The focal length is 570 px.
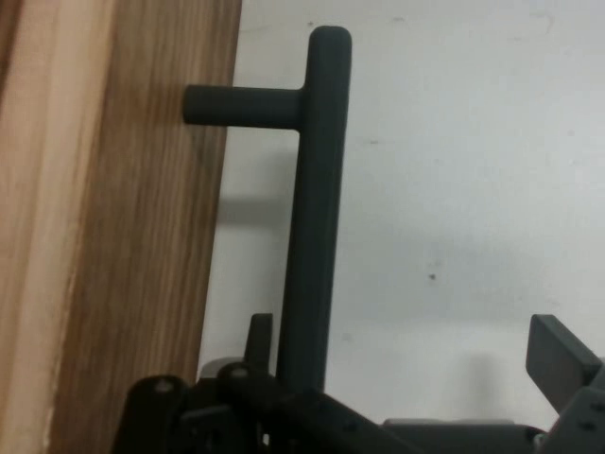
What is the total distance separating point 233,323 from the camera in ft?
0.809

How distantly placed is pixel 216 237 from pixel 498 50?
151mm

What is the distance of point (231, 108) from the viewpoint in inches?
7.08

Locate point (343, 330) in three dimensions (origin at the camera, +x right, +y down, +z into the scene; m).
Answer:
(0.017, 0.044, 0.241)

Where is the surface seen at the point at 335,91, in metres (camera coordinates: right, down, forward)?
(0.009, -0.040, 0.167)

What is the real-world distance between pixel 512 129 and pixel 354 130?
0.068 meters

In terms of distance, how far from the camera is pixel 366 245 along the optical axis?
0.810 feet

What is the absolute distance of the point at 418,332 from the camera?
0.237 meters

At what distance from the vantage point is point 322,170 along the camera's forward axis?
0.540ft

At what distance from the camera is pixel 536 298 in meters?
0.234

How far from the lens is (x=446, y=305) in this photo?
0.237 metres

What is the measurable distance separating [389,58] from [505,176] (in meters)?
0.075

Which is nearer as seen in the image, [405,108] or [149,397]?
[149,397]

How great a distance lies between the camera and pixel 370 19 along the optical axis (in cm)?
26.8

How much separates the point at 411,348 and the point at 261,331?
0.095 metres

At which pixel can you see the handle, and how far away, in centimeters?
[317, 189], 16.4 centimeters

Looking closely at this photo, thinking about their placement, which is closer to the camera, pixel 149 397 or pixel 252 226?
pixel 149 397
